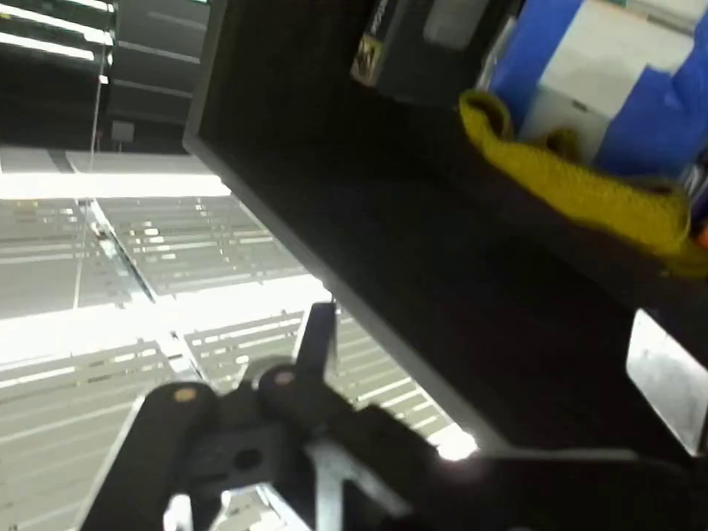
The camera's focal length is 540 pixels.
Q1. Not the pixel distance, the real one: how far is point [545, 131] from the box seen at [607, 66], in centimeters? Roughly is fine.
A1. 7 centimetres

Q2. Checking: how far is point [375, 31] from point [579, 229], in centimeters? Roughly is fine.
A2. 35 centimetres

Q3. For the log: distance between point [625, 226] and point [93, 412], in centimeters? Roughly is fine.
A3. 363 centimetres

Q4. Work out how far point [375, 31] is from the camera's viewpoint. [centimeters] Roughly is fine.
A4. 63 centimetres

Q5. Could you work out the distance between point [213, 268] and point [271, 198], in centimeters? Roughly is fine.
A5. 445 centimetres

